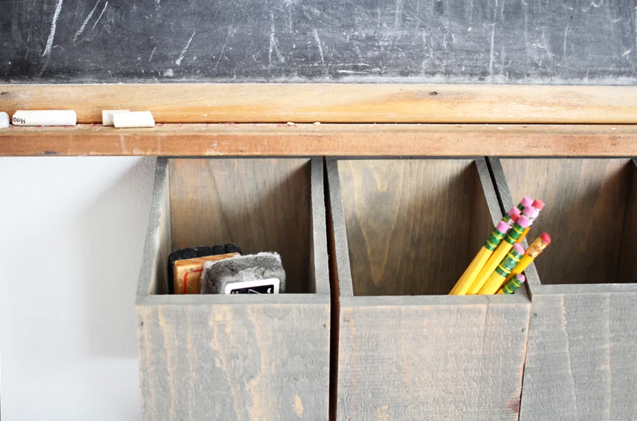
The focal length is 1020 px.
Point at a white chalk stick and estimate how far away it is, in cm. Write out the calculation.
Position in the image: (45, 118)
Edges: (11, 118), (77, 117)
Size in the image = sqrt((77 - 11)**2 + (118 - 117)**2) = 66 px
Actual size ~ 4.6 cm
Distance = focal length * actual size / size in the image = 1020 * 4.6 / 66 = 71.1 cm
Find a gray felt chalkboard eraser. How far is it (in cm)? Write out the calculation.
Position in the image: (244, 275)
Edges: (201, 278), (285, 272)
Size in the image = sqrt((285 - 201)**2 + (278 - 272)**2) = 84 px
Actual size ~ 5.5 cm
Distance = focal length * actual size / size in the image = 1020 * 5.5 / 84 = 66.8 cm
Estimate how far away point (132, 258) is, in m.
0.81
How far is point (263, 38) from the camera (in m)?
0.72
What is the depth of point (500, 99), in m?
0.75
